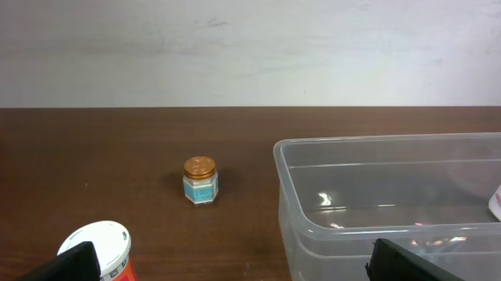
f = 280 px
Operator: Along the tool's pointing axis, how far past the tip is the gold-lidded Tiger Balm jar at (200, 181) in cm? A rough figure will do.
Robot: 22 centimetres
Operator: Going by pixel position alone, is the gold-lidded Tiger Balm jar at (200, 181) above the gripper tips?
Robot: yes
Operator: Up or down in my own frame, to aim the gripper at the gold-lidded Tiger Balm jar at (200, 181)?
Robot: down
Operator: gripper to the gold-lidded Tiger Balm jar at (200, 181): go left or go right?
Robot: left
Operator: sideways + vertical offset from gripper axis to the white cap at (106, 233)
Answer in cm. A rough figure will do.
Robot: 7 centimetres to the left; 4 centimetres down
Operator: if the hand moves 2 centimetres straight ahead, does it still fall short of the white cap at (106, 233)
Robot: yes
